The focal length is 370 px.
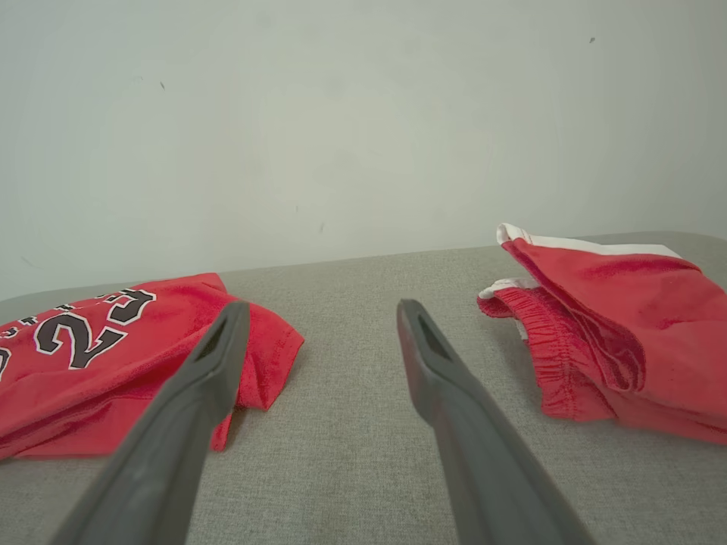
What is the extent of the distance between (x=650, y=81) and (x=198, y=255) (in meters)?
0.69

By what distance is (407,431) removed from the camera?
0.22 metres

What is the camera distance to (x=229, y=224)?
1.919ft

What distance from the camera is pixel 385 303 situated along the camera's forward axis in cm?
34.3

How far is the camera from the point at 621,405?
0.19 metres

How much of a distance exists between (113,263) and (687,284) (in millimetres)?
756

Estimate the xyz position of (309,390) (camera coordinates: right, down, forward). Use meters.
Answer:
(-0.038, 0.083, 0.258)

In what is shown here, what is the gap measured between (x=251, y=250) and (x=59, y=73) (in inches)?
14.96

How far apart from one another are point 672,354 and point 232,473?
233 mm

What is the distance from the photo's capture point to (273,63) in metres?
0.48

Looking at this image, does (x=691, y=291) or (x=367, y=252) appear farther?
(x=367, y=252)

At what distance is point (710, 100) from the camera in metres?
0.49

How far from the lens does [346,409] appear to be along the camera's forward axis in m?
0.24

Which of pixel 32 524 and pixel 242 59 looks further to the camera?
pixel 242 59

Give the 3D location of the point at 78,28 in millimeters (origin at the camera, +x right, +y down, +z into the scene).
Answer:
(-394, -340, 463)

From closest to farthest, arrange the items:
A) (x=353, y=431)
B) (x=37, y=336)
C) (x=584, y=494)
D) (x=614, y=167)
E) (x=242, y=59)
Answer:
(x=584, y=494) → (x=353, y=431) → (x=37, y=336) → (x=242, y=59) → (x=614, y=167)

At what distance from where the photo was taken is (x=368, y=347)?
0.29m

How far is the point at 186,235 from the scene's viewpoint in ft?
1.95

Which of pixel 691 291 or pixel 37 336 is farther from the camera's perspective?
pixel 37 336

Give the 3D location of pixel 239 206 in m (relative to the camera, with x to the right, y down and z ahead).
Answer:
(-0.196, -0.105, 0.570)

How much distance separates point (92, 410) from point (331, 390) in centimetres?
15.6

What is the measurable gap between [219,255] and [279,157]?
7.81 inches

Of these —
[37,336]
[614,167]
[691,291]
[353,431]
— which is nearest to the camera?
[353,431]
